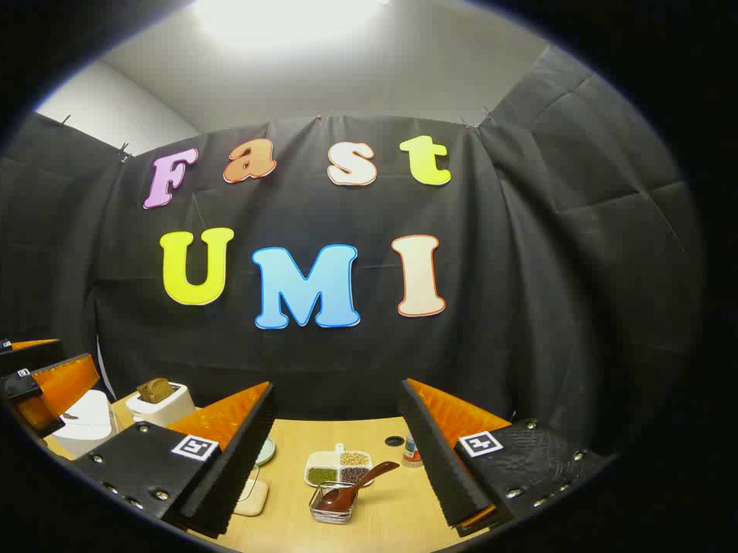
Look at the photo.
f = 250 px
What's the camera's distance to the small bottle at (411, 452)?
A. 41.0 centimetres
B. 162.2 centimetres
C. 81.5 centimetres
A
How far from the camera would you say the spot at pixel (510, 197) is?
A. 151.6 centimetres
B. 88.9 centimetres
B
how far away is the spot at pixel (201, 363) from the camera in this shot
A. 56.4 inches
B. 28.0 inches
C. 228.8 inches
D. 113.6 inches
B
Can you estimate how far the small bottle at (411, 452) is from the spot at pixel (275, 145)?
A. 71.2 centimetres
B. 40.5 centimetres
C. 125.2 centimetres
C
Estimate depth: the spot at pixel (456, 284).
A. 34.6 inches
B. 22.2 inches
A
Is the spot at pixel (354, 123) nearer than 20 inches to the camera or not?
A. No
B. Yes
A
